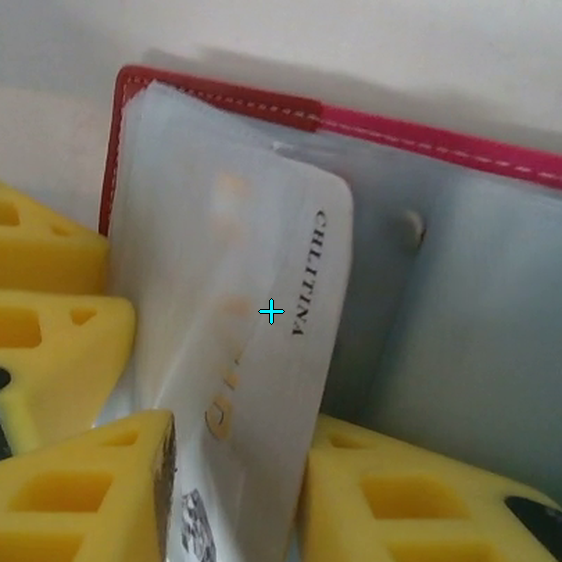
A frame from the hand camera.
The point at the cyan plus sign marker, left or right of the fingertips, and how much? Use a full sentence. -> In the left-right direction, the point at the cyan plus sign marker is displaced from the claw by 5mm right.
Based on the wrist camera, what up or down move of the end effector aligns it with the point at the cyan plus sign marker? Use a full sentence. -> The end-effector-frame vertical offset from the gripper line to the point at the cyan plus sign marker comes out to 26mm up.
